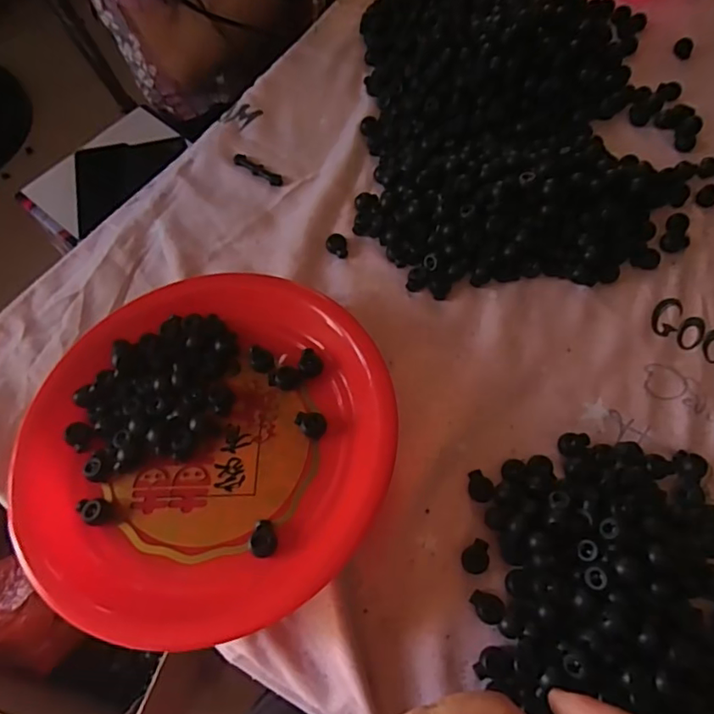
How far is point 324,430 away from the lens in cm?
37.8

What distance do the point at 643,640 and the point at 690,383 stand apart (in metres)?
0.195

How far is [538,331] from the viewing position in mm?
439

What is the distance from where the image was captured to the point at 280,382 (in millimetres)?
393

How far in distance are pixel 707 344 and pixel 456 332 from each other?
0.662 feet

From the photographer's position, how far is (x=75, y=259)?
47.6cm

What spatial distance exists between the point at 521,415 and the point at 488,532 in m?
0.092

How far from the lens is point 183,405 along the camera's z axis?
0.385 meters

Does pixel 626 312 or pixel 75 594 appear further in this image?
pixel 626 312

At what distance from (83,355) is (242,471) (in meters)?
0.155

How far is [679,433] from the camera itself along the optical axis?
0.398 m

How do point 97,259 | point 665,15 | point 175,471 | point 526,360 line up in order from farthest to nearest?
point 665,15 > point 97,259 > point 526,360 > point 175,471

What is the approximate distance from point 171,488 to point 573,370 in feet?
1.032

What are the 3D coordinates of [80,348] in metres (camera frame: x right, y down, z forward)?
(-0.211, -0.007, 0.409)

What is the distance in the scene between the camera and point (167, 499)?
0.366 meters

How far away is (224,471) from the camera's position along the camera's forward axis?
371 millimetres

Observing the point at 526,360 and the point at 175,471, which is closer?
the point at 175,471

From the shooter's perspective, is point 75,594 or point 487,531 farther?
point 487,531

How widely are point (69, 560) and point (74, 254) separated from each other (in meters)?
0.272

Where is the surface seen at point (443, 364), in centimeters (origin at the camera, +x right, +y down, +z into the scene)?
(6.9, 0.6, 42.9)

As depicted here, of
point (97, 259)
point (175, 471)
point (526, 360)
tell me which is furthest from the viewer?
point (97, 259)

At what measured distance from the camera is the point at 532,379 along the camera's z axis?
0.423 metres

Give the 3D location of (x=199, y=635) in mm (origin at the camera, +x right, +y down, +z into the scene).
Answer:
(-90, 159, 306)
